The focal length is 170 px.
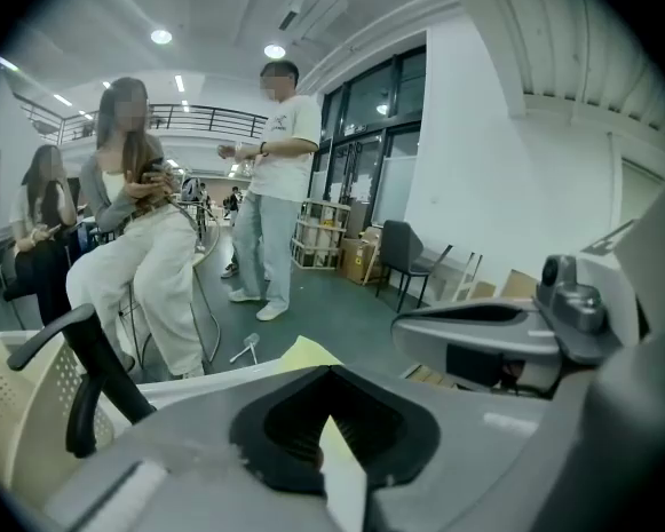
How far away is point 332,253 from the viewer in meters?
2.333

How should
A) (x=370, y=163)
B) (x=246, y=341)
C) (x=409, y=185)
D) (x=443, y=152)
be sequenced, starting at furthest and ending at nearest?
(x=370, y=163), (x=409, y=185), (x=443, y=152), (x=246, y=341)

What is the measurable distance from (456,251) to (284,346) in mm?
2025

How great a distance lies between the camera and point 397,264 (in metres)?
1.468

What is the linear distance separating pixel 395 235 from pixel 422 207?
3.349 ft

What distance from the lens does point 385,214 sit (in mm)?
2913

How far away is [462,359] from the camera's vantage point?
71 mm

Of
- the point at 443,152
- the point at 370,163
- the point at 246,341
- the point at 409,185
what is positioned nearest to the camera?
the point at 246,341

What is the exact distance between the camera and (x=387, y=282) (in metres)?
2.324

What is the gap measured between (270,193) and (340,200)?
294.1 centimetres

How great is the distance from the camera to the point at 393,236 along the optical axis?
1.457 metres

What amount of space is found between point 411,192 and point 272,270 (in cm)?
209.1

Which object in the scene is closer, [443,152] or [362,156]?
[443,152]

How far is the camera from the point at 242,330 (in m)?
0.970

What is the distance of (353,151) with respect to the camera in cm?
327.2

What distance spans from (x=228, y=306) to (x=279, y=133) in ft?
3.969

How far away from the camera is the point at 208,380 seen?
0.647ft

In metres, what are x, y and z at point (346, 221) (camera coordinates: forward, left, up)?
(2.276, -0.185, 0.597)

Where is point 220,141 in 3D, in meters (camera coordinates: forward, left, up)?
(3.714, 3.033, 3.519)

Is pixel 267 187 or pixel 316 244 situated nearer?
pixel 267 187

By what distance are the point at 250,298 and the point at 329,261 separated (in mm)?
1291

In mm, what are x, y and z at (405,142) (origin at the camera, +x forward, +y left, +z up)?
(2496, -1238, 2100)

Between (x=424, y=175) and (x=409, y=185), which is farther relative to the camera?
(x=409, y=185)
